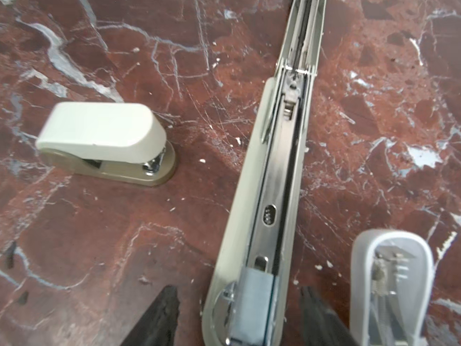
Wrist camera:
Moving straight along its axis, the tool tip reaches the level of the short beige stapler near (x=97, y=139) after 39 millimeters.
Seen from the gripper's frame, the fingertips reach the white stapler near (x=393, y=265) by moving 64 millimeters to the right, 11 millimeters up and 4 millimeters forward.
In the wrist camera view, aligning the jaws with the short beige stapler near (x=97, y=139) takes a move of 61 millimeters to the left and 48 millimeters up.
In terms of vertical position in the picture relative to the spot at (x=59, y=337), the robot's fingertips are further up.
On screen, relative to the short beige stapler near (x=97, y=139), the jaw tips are lower.
